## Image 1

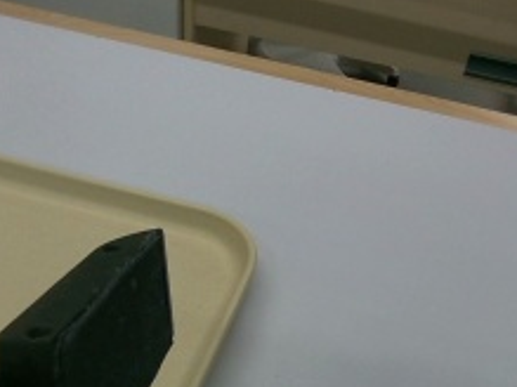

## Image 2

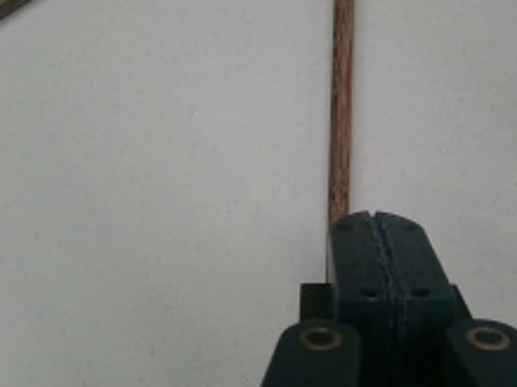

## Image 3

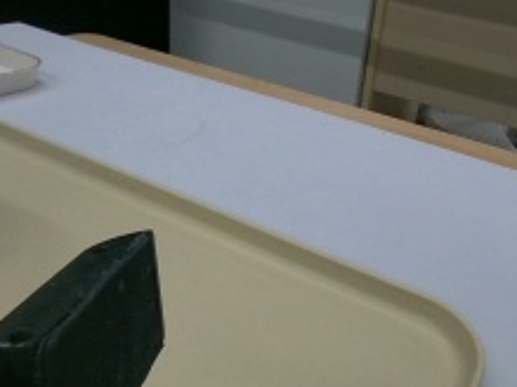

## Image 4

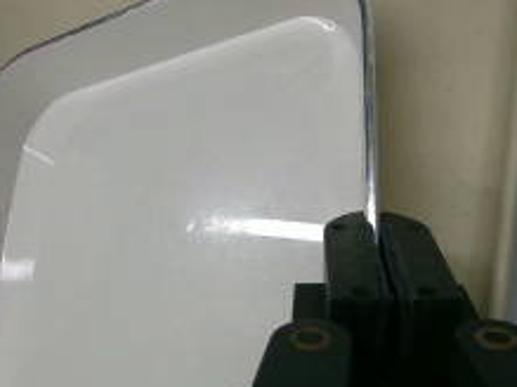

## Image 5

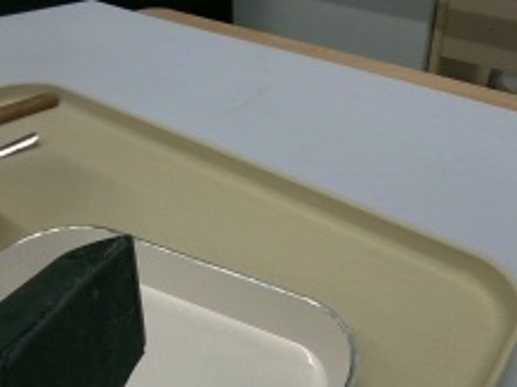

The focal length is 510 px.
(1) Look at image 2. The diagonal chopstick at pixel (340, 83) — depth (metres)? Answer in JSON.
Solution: {"answer_m": 0.160}
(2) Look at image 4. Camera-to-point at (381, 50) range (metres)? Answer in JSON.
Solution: {"answer_m": 0.124}
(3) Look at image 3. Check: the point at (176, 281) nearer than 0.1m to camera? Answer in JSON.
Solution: {"answer": false}
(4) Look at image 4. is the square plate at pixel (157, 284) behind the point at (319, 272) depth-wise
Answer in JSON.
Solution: {"answer": true}
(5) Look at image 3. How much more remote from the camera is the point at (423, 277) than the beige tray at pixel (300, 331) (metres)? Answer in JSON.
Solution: {"answer_m": 0.040}
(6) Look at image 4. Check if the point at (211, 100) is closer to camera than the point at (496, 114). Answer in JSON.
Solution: {"answer": false}
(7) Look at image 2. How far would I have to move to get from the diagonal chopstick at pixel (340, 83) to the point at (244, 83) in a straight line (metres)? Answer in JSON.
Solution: {"answer_m": 0.031}
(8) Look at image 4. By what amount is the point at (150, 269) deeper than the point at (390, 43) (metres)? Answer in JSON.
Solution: {"answer_m": 0.024}
